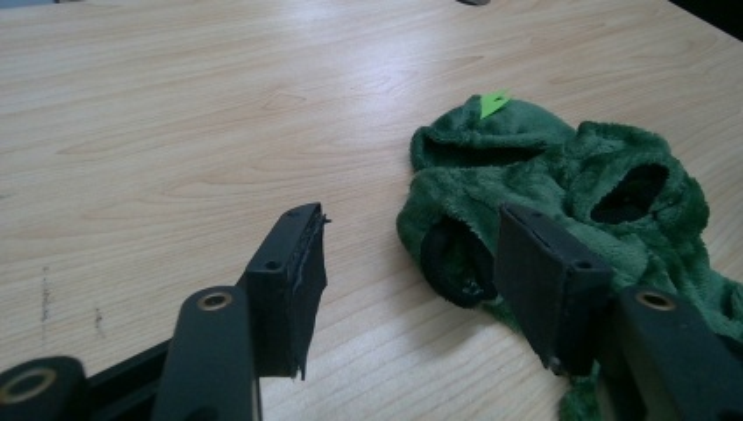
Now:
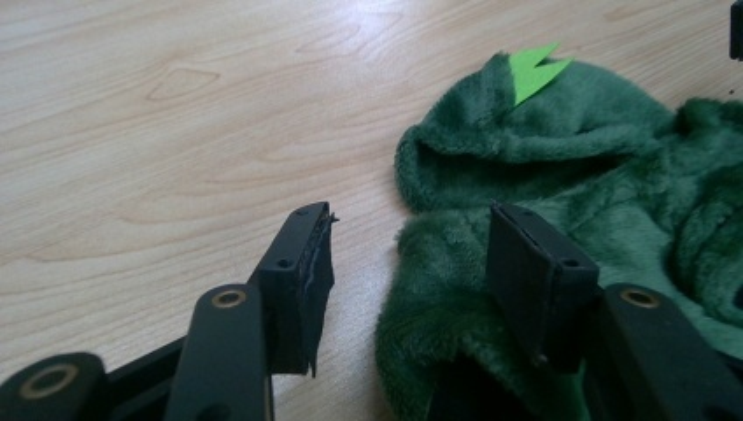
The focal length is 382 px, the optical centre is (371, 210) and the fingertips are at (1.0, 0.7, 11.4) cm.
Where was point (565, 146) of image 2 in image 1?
[506, 139]
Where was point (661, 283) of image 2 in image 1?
[556, 210]
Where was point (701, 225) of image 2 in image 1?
[580, 182]
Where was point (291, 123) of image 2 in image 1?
[347, 127]
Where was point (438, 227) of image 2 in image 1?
[433, 175]
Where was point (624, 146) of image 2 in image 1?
[542, 144]
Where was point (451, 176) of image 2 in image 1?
[442, 157]
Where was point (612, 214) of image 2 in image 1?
[532, 176]
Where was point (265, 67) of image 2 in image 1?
[332, 96]
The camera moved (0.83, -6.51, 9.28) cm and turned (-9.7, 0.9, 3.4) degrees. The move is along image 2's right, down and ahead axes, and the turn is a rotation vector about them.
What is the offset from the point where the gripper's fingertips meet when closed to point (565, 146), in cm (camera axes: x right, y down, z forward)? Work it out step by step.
In image 1: (506, 139)
Lens distortion: small
Corrected for the turn = (506, 139) rotated by (9.7, -0.9, -3.4) degrees = (499, 62)
Disparity in y = 62 − 146 = -84 px
Pixels from centre = 62 − 210 = -148 px
Depth = (focal length × move down − pixels from centre × move ahead) ÷ disparity = (382 × (-6.51) − (-148) × 9.28) ÷ (-84) = (-2486.82 − (-1373.44)) ÷ (-84) = -1113.38 ÷ (-84) = 13.3 cm
Right of the camera = (x − centre x) × depth ÷ focal length = (565 − 371) × 13.3 ÷ 382 = 6.8 cm
Down from the camera = (y − centre y) × depth ÷ focal length = (146 − 210) × 13.3 ÷ 382 = -2.2 cm
From the fingertips = (right, down, depth) − fingertips = (6.8, -2.2, 13.3) − (1.0, 0.7, 11.4) = (5.8, -2.9, 1.9) cm
If I closed now, would that point be between the fingertips? no
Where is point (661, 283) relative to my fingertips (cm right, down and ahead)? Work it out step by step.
In image 1: (556, 210)
Lens distortion: small
Corrected for the turn = (556, 210) rotated by (9.7, -0.9, -3.4) degrees = (549, 134)
Disparity in y = 134 − 283 = -149 px
Pixels from centre = 134 − 210 = -76 px
Depth = (focal length × move down − pixels from centre × move ahead) ÷ disparity = (382 × (-6.51) − (-76) × 9.28) ÷ (-149) = (-2486.82 − (-705.28)) ÷ (-149) = -1781.54 ÷ (-149) = 12.0 cm
Right of the camera = (x − centre x) × depth ÷ focal length = (661 − 371) × 12.0 ÷ 382 = 9.1 cm
Down from the camera = (y − centre y) × depth ÷ focal length = (283 − 210) × 12.0 ÷ 382 = 2.3 cm
From the fingertips = (right, down, depth) − fingertips = (9.1, 2.3, 12.0) − (1.0, 0.7, 11.4) = (8.1, 1.6, 0.6) cm
If I closed now, would that point be between the fingertips? no
